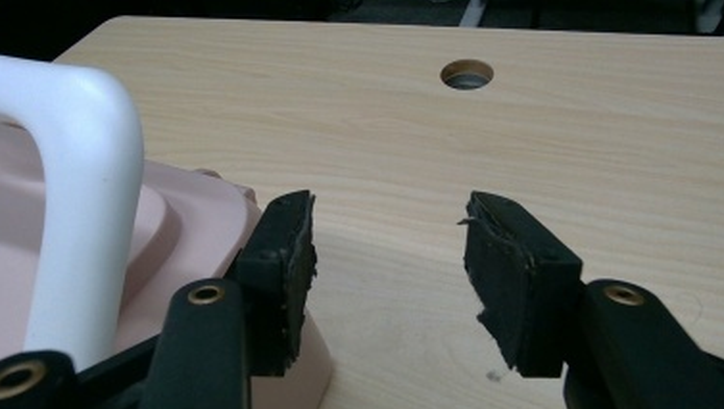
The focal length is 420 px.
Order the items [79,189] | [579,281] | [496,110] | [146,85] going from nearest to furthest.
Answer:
[579,281], [79,189], [496,110], [146,85]

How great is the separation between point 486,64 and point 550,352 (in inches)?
14.90

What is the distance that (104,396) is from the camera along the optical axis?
6.2 centimetres

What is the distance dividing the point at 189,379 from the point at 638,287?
0.069 m

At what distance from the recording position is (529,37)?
42.0cm

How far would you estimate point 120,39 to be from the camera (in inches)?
22.04

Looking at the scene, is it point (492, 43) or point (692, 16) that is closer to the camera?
point (492, 43)

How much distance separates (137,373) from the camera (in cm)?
6.5

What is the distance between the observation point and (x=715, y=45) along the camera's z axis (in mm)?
370

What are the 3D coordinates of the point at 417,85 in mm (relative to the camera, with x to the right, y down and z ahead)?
(53, -114, 400)

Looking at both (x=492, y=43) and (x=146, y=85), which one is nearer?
(x=492, y=43)

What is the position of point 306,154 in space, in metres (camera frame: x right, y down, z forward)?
(-0.049, -0.044, 0.363)

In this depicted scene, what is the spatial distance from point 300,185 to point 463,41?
24.0 cm

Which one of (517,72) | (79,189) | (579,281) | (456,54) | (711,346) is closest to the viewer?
(579,281)

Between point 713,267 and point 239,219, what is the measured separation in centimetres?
27.4

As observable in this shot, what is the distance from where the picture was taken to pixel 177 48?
20.31 inches

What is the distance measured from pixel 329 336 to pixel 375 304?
0.035 m

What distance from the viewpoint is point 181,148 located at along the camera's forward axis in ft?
1.287

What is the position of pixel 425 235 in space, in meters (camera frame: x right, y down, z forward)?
(0.044, 0.021, 0.295)

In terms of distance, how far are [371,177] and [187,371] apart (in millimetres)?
288

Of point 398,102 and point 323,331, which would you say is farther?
point 398,102

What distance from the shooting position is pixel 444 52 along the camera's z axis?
42.7 cm

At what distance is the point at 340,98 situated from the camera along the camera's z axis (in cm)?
40.5
